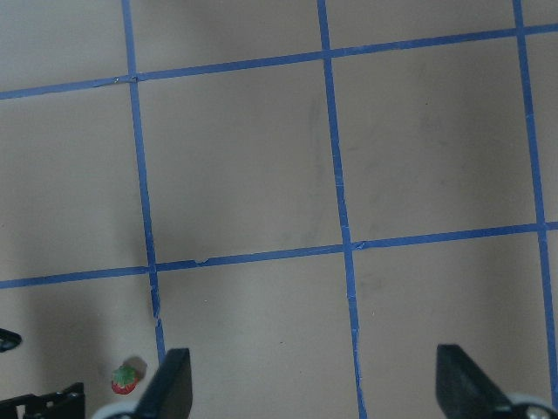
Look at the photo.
[request] From the camera, how far is the point at (367, 113)? Reply in plain English.
[reply] Looking through the camera, the point at (367, 113) is about 0.493m away.
[request] From the point at (408, 345), how far is the point at (367, 113)? Reply in plain English.
[reply] distance from the point at (408, 345) to the point at (367, 113) is roughly 0.287m
[request] Please verify whether the lens is less than 0.8m from the point at (310, 66).
[reply] yes
[request] Looking at this photo, what's the depth of the point at (48, 140)? Reply in plain English.
[reply] The camera is separated from the point at (48, 140) by 0.506m.
